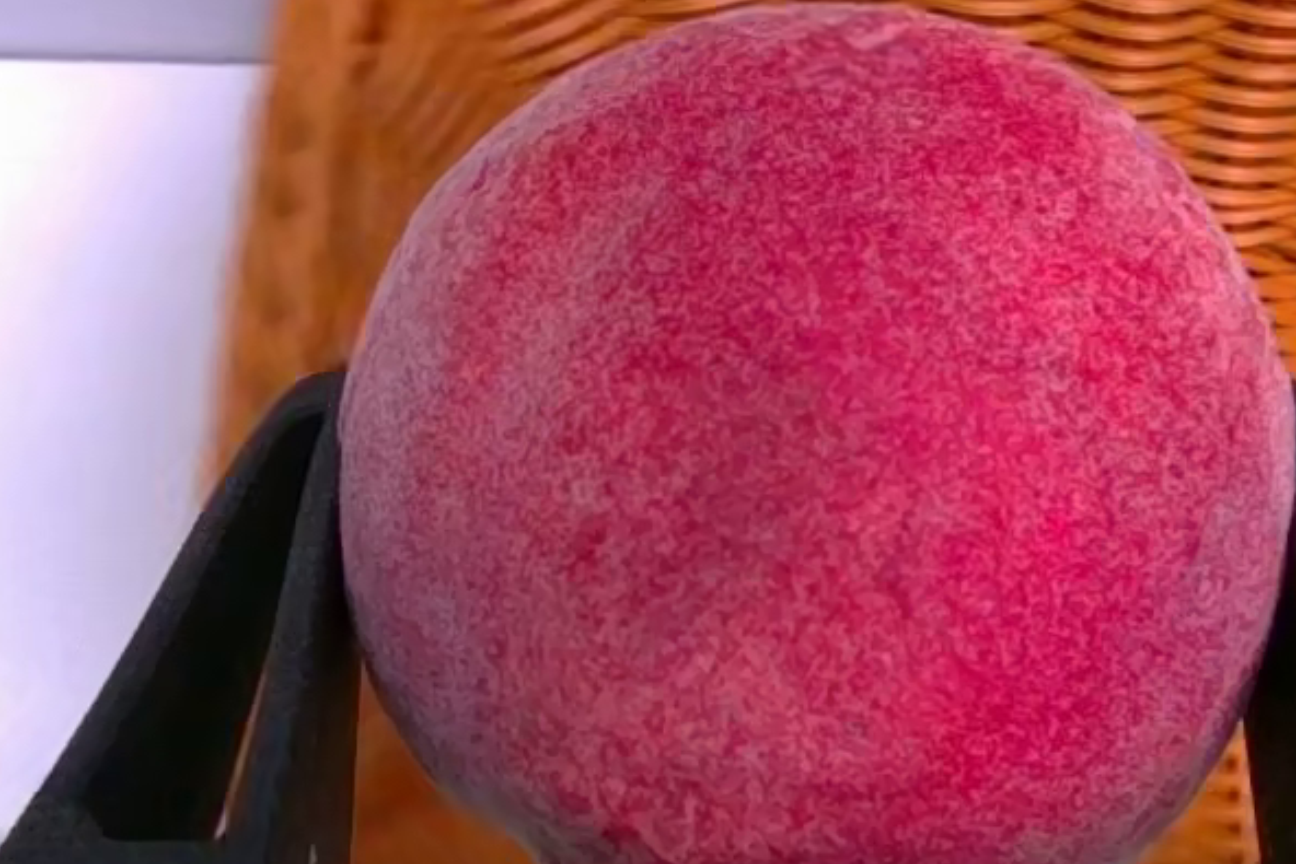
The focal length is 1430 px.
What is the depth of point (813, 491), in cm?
8.4
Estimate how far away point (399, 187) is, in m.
0.208
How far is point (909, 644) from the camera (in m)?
0.083
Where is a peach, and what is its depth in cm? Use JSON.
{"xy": [815, 418], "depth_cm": 8.5}
